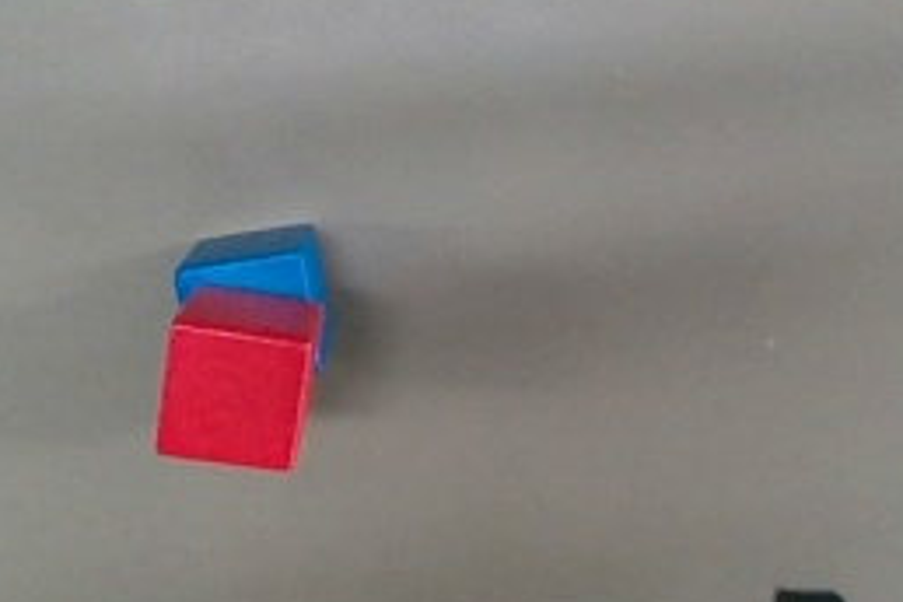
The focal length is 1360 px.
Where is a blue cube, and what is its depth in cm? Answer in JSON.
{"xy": [260, 267], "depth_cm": 51.6}
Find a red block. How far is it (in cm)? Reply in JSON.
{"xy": [239, 386], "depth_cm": 46.6}
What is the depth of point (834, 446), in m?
0.578
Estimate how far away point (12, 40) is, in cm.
54.4
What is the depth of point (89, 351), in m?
0.563
